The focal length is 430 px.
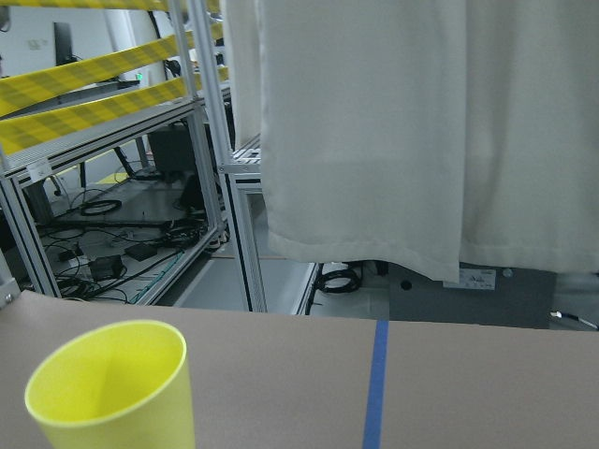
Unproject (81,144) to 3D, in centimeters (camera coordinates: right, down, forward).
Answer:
(-70.1, -26.4, 139.9)

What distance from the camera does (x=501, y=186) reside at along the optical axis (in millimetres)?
867

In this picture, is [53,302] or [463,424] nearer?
[463,424]

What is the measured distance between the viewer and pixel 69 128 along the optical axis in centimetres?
138.3

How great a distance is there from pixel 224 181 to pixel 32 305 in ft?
2.014

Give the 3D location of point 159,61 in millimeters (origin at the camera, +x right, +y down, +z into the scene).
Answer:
(-624, -738, 1938)

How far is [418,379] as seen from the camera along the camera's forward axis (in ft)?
1.039

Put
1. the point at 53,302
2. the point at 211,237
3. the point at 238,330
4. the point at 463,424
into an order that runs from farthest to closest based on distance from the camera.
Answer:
the point at 211,237 → the point at 53,302 → the point at 238,330 → the point at 463,424

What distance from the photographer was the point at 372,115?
0.892 m

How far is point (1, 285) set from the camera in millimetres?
432

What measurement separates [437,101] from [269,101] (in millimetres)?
337

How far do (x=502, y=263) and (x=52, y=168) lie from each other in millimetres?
1239

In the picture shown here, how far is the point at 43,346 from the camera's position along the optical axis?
387 millimetres

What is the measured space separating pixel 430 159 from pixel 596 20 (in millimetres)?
343

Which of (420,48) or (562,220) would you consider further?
(562,220)

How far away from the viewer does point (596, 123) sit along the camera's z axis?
76.5cm

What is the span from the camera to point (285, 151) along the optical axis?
93.7 centimetres

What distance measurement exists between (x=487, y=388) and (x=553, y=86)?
67.7 centimetres

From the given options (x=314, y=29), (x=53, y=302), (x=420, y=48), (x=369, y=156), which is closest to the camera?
(x=53, y=302)

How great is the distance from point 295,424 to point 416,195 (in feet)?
2.291

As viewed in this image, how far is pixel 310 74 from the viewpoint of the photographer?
0.877 m

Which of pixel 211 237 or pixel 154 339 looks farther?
pixel 211 237

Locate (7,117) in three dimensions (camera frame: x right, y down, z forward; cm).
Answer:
(-83.4, -31.1, 123.3)
